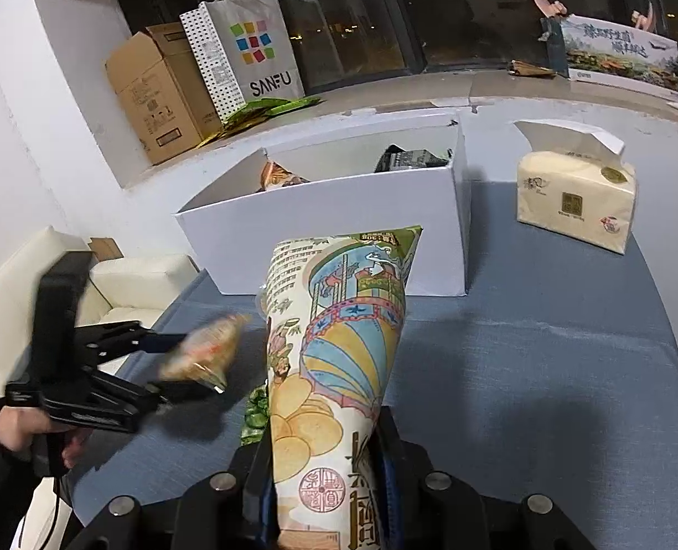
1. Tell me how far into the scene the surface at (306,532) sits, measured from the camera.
5.5 centimetres from the camera.
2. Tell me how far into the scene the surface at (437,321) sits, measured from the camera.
26.7 centimetres from the camera.
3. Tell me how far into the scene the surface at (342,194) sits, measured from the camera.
25.6 centimetres from the camera.
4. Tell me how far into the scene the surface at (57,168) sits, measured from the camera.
86.8 centimetres from the camera.
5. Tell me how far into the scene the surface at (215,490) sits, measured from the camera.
5.8 centimetres from the camera.
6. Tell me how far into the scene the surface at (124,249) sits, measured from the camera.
102.3 centimetres from the camera.
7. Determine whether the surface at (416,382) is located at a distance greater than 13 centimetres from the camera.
yes
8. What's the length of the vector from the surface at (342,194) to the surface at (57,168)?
Straight line: 122.5 centimetres.
